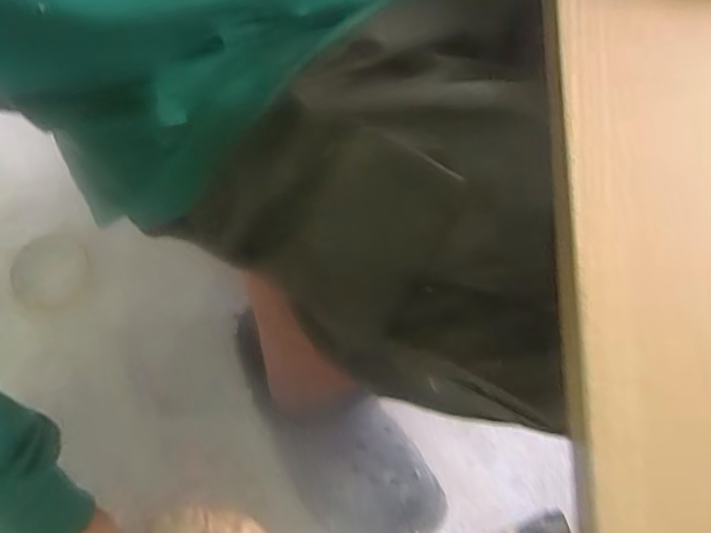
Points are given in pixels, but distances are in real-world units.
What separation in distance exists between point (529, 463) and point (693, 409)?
1.354 ft

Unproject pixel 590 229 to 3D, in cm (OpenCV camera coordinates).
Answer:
(9.0, -1.4, 26.4)

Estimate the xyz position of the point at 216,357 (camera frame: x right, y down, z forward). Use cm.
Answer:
(-14.0, 9.0, 64.6)

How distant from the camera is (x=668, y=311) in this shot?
0.257 meters

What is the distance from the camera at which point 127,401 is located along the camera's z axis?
62.9 cm

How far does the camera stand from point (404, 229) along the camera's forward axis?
1.006 ft

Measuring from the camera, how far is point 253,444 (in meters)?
0.616

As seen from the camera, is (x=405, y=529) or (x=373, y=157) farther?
(x=405, y=529)

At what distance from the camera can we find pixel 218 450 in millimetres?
613

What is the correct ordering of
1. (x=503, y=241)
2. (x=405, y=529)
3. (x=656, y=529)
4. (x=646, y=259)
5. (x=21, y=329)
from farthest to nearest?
1. (x=21, y=329)
2. (x=405, y=529)
3. (x=503, y=241)
4. (x=646, y=259)
5. (x=656, y=529)

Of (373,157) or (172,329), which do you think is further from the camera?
(172,329)

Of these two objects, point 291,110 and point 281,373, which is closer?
point 291,110

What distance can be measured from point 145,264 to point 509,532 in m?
0.434

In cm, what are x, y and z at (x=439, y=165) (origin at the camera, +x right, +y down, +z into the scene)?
(3.6, -4.5, 29.3)

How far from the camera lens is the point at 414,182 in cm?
29.7

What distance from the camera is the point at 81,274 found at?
0.661 metres

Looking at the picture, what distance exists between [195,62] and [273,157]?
6.0 cm

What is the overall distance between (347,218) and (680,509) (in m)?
0.173

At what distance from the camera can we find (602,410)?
240 mm

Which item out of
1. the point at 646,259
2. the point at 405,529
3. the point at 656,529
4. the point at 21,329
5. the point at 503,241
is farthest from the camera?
the point at 21,329

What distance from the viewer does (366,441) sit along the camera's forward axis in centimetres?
58.5

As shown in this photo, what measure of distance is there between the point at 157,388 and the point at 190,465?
0.082 meters
